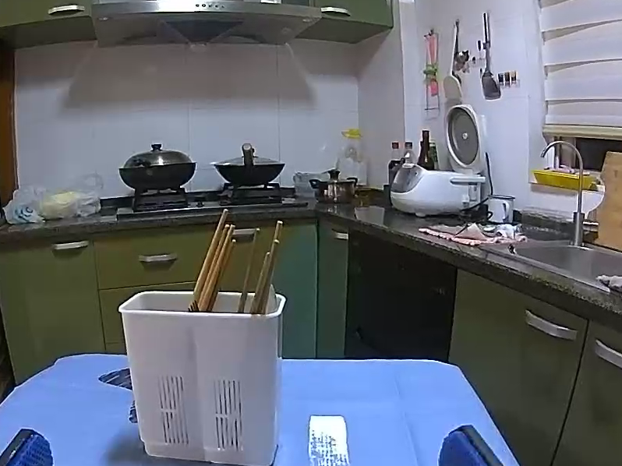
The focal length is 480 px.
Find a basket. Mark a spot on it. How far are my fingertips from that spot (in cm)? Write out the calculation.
Where the fingertips would meet: pixel (244, 436), depth ~ 12.9 cm
Basket: pixel (203, 372), depth ~ 42.1 cm
Ahead = object depth - fingertip depth = 42.1 - 12.9 = 29.2 cm
Right of the fingertips ~ -3.4 cm
Down from the fingertips ~ 2.4 cm
Straight-line distance = sqrt(ahead**2 + right**2 + down**2) = sqrt(29.2**2 + (-3.4)**2 + 2.4**2) = 29.5 cm
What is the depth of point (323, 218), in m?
1.820
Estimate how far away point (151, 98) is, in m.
2.113
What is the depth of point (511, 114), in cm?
140.6
